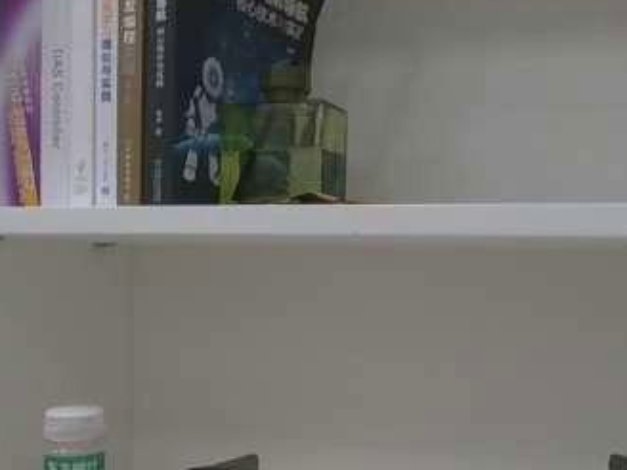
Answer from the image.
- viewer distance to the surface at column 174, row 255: 75 cm
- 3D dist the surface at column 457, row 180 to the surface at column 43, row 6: 35 cm
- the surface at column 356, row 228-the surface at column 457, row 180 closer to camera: the surface at column 356, row 228
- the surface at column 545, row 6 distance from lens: 63 cm
